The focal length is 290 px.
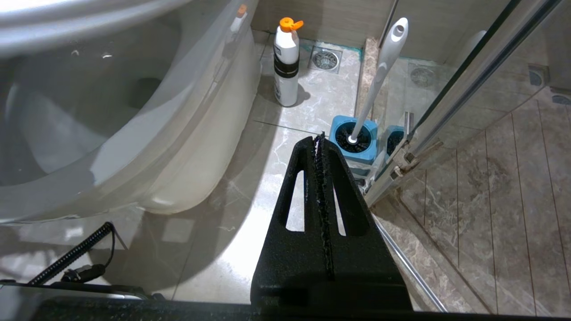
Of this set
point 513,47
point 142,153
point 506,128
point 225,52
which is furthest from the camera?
point 506,128

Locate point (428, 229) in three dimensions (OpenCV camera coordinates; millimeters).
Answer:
(314, 150, 628)

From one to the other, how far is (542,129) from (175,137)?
881 mm

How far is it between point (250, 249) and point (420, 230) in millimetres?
379

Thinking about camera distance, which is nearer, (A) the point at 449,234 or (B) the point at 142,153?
(B) the point at 142,153

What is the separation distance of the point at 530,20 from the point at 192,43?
352 mm

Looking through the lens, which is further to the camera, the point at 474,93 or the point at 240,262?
the point at 240,262

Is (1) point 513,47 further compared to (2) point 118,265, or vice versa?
(2) point 118,265

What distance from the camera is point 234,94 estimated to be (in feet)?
2.200

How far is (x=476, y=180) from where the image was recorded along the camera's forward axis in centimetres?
67.3

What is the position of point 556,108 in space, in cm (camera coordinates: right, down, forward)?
(73.0, -14.2, 76.6)

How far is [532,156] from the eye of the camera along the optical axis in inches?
27.47

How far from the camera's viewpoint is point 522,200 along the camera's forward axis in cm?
64.9

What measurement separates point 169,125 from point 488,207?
0.686m

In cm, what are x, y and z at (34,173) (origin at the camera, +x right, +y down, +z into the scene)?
(-36.2, 1.8, 41.1)

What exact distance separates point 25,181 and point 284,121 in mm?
540

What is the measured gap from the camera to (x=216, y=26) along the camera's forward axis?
1.272 feet

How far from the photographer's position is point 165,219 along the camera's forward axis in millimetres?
694

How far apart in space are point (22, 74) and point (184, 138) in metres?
0.275

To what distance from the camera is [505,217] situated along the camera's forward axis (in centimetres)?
63.4

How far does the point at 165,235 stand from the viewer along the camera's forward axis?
677mm

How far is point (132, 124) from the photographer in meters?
0.327

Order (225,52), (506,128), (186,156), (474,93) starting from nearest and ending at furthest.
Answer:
(474,93) < (225,52) < (186,156) < (506,128)
